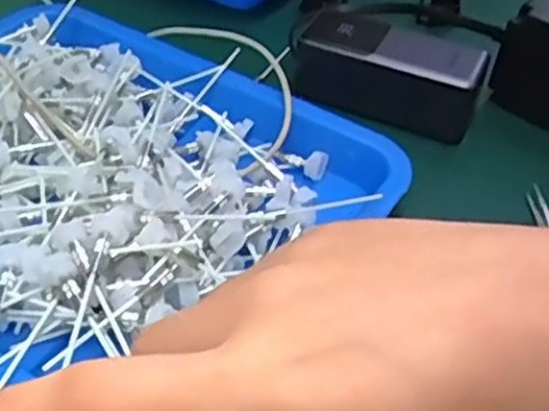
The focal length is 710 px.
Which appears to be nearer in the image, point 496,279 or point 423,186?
point 496,279

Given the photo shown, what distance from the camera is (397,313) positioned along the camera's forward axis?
157mm

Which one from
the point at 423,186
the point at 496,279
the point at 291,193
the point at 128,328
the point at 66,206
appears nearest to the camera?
the point at 496,279

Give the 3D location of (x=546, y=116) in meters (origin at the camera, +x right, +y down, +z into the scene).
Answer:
(0.199, -0.065, 0.518)

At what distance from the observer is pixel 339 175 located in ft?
1.528

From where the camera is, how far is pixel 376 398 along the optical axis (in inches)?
5.90

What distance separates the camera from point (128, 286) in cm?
34.9

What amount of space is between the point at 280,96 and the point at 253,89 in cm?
2.3

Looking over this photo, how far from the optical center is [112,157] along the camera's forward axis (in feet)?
1.348

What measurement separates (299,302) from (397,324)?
0.89 inches

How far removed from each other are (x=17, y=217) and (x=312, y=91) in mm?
238

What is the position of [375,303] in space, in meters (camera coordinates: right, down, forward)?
(0.023, 0.022, 0.160)

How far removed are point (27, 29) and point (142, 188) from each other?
21.0 cm

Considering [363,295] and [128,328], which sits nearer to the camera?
[363,295]

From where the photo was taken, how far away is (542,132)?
20.62 inches

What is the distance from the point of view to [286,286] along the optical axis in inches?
6.55

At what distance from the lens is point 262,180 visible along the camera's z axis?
0.449m

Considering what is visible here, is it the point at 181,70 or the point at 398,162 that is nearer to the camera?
the point at 398,162

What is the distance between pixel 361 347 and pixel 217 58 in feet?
1.244

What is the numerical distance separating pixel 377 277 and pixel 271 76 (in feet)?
1.096

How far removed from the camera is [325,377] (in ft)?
0.496

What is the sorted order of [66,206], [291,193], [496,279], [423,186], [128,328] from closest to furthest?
[496,279] → [128,328] → [66,206] → [291,193] → [423,186]

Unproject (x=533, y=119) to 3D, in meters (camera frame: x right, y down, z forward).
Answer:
(0.193, -0.064, 0.530)
